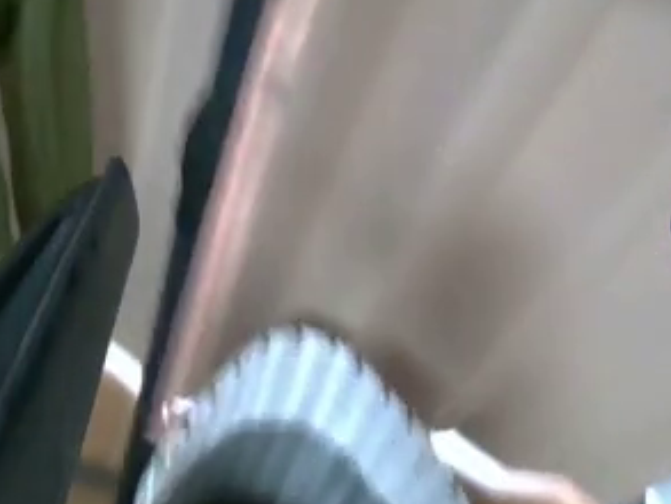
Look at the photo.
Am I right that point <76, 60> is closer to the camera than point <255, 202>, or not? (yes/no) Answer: yes
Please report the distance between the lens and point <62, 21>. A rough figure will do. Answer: 66cm
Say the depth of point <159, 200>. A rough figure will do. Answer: 87cm
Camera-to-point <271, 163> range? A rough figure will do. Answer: 82cm
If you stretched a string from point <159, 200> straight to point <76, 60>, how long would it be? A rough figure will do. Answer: 22cm
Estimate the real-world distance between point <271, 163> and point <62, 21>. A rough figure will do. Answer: 26cm
